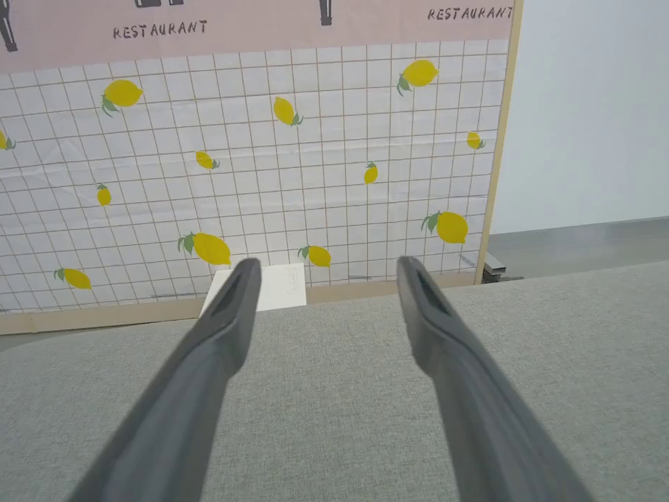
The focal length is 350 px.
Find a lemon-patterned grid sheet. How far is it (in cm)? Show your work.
Position in the image: (133, 172)
Endpoints: (196, 55), (214, 271)
Apparent size = √((214 − 196)² + (271 − 55)²) = 217 px
Physical size ≈ 47.3 cm
Depth = focal length × physical size / apparent size = 350 × 47.3 / 217 = 76.3 cm
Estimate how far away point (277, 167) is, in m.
0.76
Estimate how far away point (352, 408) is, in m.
0.23
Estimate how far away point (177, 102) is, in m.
0.69
